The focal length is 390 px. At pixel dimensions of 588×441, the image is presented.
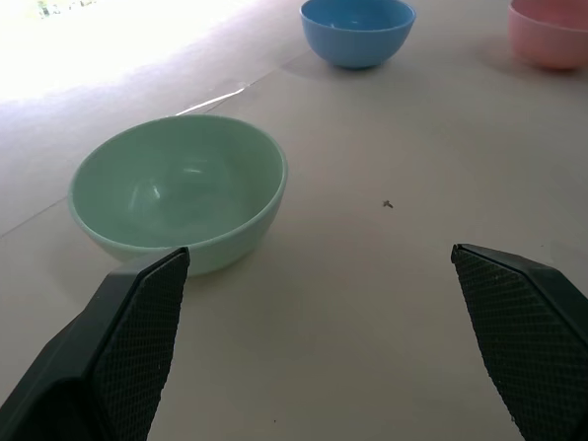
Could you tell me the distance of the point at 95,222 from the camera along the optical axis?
0.23 m

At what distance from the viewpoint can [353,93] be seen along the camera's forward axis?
421 mm

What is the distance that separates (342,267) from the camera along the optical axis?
0.823ft

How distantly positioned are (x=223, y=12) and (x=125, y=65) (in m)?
0.21

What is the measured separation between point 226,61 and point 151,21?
0.21 metres

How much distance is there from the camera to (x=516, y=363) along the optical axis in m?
0.08

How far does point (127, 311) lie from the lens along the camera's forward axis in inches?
2.61

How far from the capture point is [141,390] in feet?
0.23

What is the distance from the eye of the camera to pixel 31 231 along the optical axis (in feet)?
0.93

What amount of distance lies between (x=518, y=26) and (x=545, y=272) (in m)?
0.47

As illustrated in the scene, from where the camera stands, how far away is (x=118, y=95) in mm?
432

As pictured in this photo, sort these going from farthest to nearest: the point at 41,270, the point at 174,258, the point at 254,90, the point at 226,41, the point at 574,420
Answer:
the point at 226,41, the point at 254,90, the point at 41,270, the point at 174,258, the point at 574,420

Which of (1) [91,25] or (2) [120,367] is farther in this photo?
(1) [91,25]

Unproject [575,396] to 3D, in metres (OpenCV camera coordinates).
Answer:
(0.045, 0.028, 0.062)

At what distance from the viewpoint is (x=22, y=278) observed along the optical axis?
0.25m

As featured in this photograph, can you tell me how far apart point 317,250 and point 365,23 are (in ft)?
1.18

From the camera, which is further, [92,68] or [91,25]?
[91,25]

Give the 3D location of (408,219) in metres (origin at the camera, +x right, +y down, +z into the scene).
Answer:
(0.083, -0.001, 0.284)

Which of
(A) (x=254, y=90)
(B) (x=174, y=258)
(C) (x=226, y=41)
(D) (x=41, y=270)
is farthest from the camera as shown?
(C) (x=226, y=41)

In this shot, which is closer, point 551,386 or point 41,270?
point 551,386

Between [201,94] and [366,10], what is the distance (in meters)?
0.24

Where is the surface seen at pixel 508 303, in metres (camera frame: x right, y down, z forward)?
(0.044, 0.017, 0.080)

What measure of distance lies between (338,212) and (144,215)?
13.9 centimetres
